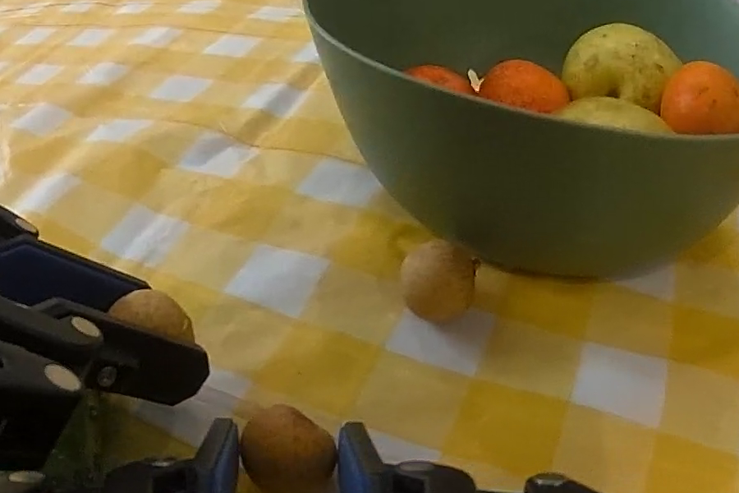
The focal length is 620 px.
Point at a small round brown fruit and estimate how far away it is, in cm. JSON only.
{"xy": [438, 277], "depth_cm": 18.3}
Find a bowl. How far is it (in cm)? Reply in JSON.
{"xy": [534, 191], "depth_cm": 15.5}
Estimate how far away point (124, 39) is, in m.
0.385
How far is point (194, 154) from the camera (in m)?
0.273
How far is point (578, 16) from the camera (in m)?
0.258
